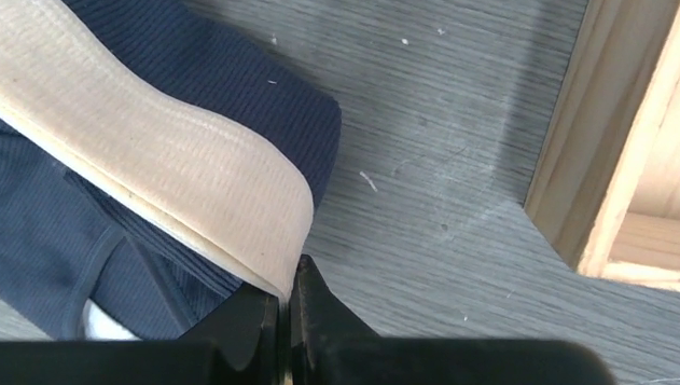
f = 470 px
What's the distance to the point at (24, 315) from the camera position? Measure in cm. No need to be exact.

19 cm

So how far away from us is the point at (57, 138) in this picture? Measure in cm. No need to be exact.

10 cm

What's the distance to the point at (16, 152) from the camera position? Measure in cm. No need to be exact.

17 cm

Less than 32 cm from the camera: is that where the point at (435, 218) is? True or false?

true

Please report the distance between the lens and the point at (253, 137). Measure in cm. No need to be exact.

12 cm

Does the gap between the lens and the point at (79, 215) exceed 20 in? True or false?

false

